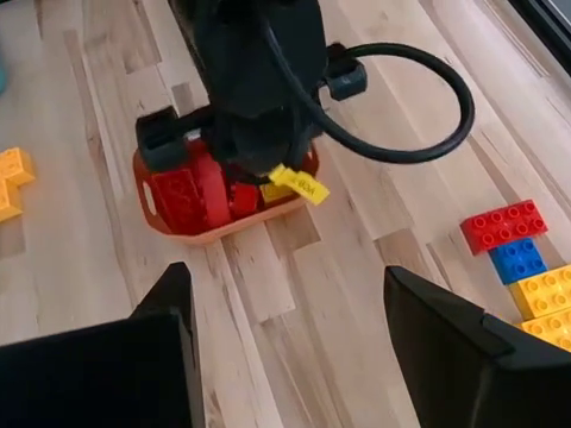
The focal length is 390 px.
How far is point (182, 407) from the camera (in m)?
0.060
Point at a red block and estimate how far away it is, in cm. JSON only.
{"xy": [510, 224], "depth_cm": 33.9}
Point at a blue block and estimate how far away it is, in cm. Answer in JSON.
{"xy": [515, 257], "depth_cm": 32.9}
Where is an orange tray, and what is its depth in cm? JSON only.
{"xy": [281, 207], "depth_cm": 34.7}
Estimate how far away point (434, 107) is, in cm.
40.7
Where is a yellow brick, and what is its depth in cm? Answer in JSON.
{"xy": [566, 287], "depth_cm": 31.7}
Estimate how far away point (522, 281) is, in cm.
32.1
